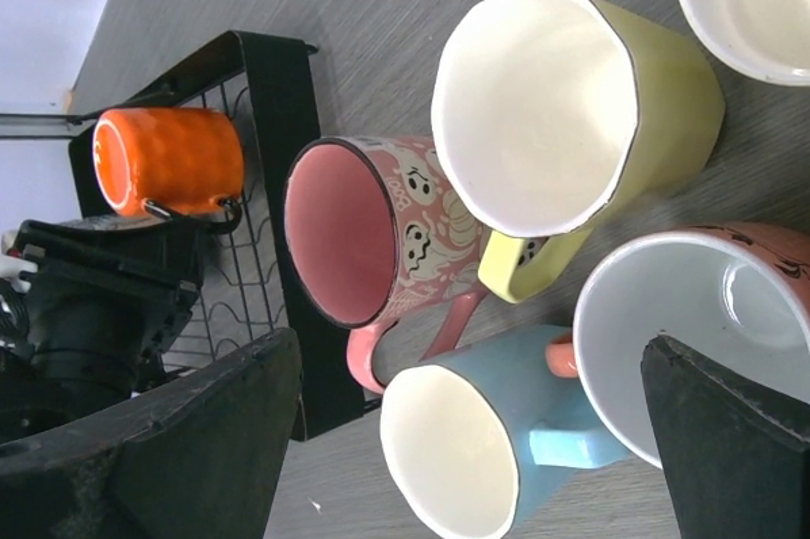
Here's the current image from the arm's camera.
Q: Judging by the camera image, is 'the gripper is not to the left of the orange mug located at column 167, row 149' true or false?
A: true
Q: A cursor meant for the glossy pale pink ceramic mug located at column 386, row 237 was placed on the orange mug located at column 167, row 149 by mistake. Which direction, as seen in this photo, corrects it: left or right?
A: right
Q: In OpenGL-style texture coordinates with v = 0 at the bottom of the image, which has the smaller v, the orange mug located at column 167, row 149 or the glossy pale pink ceramic mug located at column 386, row 237?
A: the glossy pale pink ceramic mug
